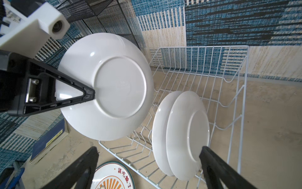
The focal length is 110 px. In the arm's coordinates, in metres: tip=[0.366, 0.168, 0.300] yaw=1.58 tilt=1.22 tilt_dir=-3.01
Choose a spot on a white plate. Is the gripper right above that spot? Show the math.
White plate: at (106, 87)
Spot straight below the gripper: (174, 177)
Offset right in the picture ~ -0.075 m
Offset up in the picture ~ 0.104 m
Picture right, in the arm's axes = (cos(yaw), sin(yaw)) = (cos(1.58), sin(1.58)) = (-0.009, 1.000)
Picture up, in the arm's axes = (-sin(yaw), cos(yaw)) = (-1.000, -0.009)
Move = offset right * picture right + offset up * picture up = -0.075 * (-0.009, 1.000) + 0.104 * (-1.000, -0.009) = (-0.103, -0.076) m
Goal = tip + move = (0.366, 0.168) + (-0.103, -0.076) = (0.263, 0.092) m
Distance to move = sqrt((-0.103)**2 + (-0.076)**2) = 0.128 m
Lined up (within 0.02 m)? 0.128 >= 0.02, so no
